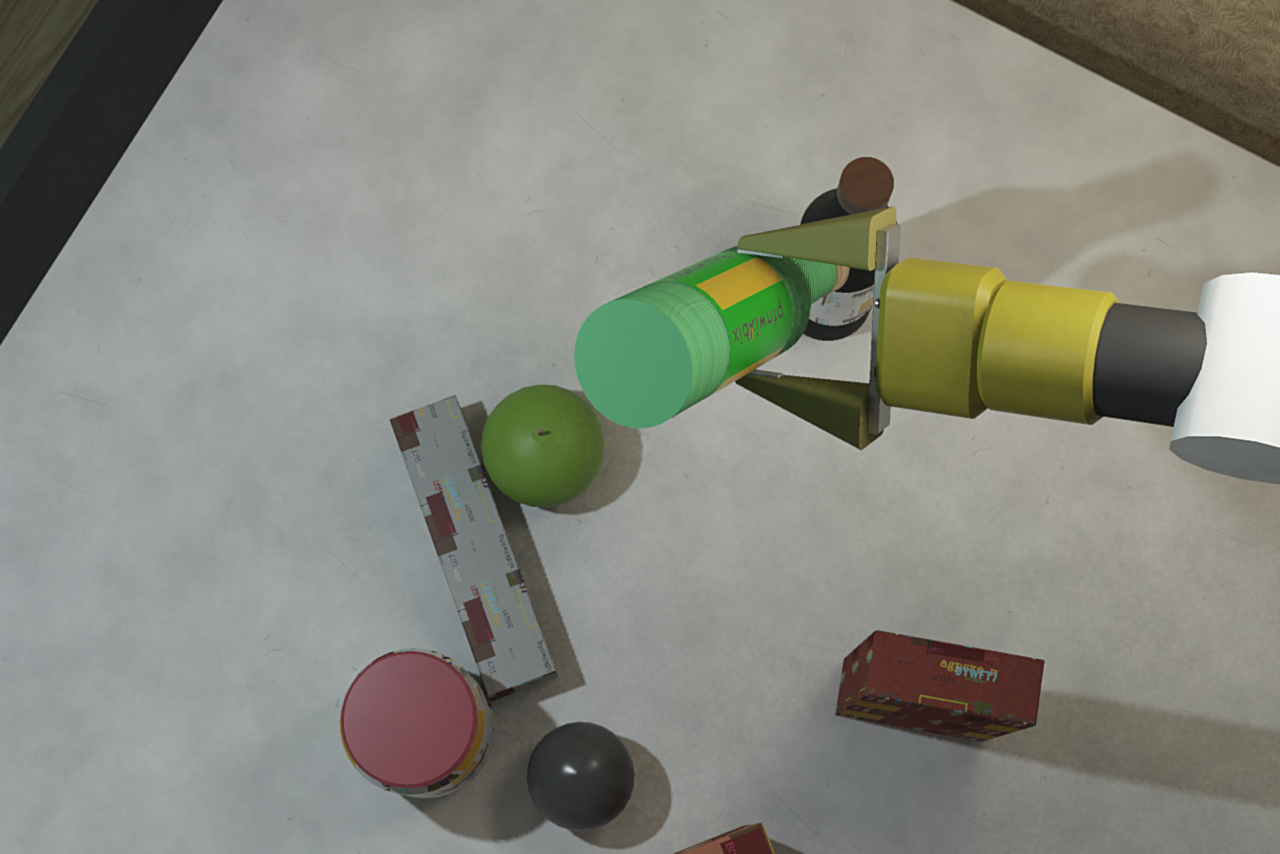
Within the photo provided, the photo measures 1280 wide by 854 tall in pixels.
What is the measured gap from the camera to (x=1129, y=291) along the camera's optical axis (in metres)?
1.30

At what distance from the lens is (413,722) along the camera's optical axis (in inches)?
44.28

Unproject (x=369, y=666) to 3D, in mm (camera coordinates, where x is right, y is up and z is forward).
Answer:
(-158, -140, 1132)

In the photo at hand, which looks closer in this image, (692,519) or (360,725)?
(360,725)

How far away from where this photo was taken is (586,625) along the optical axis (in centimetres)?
124.8

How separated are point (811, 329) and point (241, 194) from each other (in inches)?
15.56

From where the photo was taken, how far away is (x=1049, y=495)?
126.7 cm

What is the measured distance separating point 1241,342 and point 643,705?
1.717ft

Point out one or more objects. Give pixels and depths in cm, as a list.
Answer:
- jar (417, 724): 112.4 cm
- box (939, 687): 106.9 cm

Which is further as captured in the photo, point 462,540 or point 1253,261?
point 1253,261

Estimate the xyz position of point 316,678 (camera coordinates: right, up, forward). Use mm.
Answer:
(-207, -161, 1241)

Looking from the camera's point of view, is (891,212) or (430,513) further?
(430,513)

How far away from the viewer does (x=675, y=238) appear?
4.276 feet

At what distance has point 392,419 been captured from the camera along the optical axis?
1.24 m

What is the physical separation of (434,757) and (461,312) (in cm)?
31.8

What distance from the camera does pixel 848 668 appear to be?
1.20 meters

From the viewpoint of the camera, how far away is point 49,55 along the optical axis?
6.740ft

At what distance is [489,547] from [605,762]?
0.15 m
